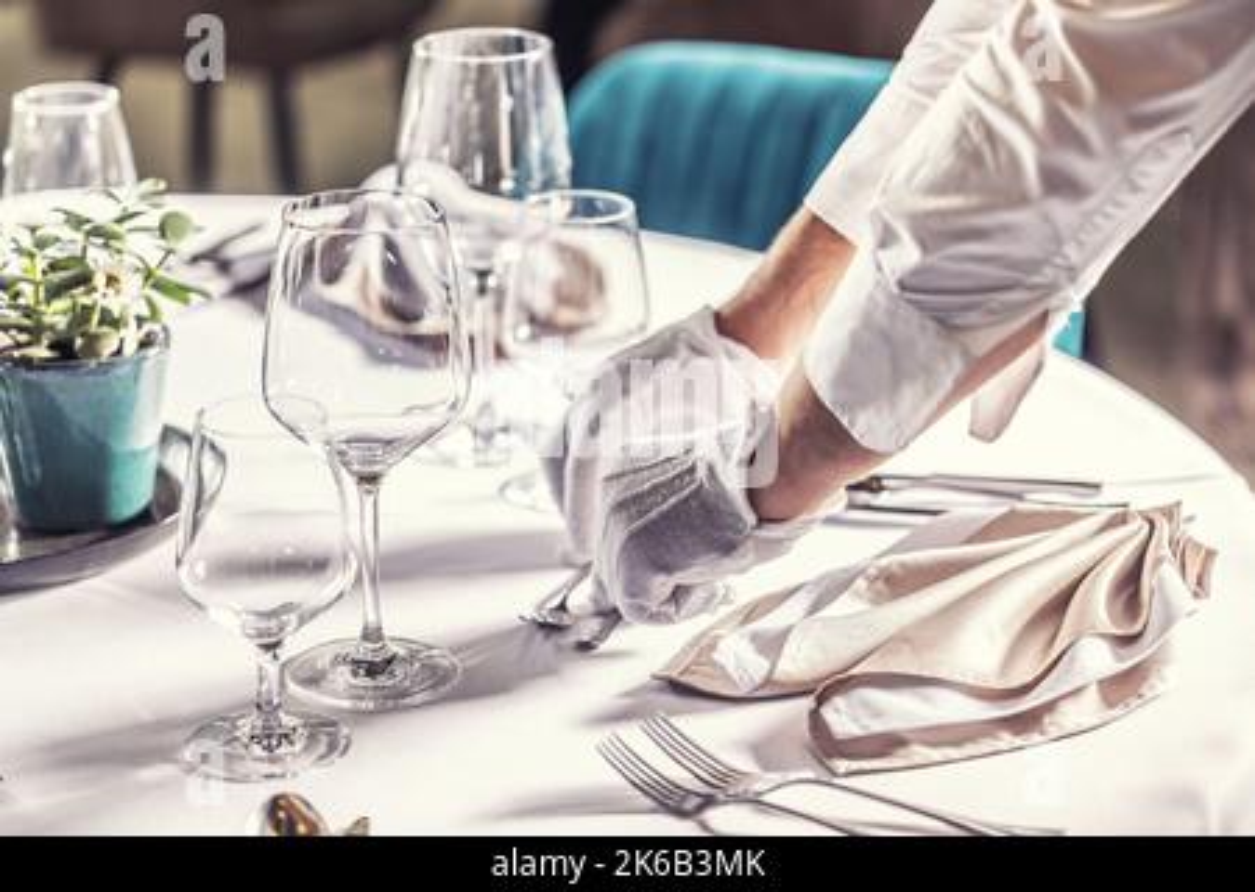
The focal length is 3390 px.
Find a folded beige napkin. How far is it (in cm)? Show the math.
Location: (969, 634)
Edges: (667, 678), (1208, 578)
Size in the image = sqrt((1208 - 667)^2 + (678 - 578)^2) = 550 px
True size ≈ 24.5 cm
Distance = focal length * true size / size in the image = 3390 * 24.5 / 550 = 151.0 cm
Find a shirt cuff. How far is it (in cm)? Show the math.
Location: (882, 360)
Edges: (849, 271), (913, 439)
Size in the image = sqrt((913 - 849)^2 + (439 - 271)^2) = 180 px
True size ≈ 8.1 cm
Distance = focal length * true size / size in the image = 3390 * 8.1 / 180 = 152.6 cm
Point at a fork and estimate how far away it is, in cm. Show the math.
Location: (782, 781)
Edges: (648, 737), (1061, 832)
Size in the image = sqrt((1061 - 648)^2 + (832 - 737)^2) = 424 px
True size ≈ 18.1 cm
Distance = focal length * true size / size in the image = 3390 * 18.1 / 424 = 144.7 cm
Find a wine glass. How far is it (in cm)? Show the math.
Location: (369, 397)
Edges: (363, 190), (375, 709)
Size in the image = sqrt((375 - 363)^2 + (709 - 190)^2) = 519 px
True size ≈ 23.0 cm
Distance = focal length * true size / size in the image = 3390 * 23.0 / 519 = 150.2 cm
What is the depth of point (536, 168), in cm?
185.3
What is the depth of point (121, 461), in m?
1.638
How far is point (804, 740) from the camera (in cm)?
146.9
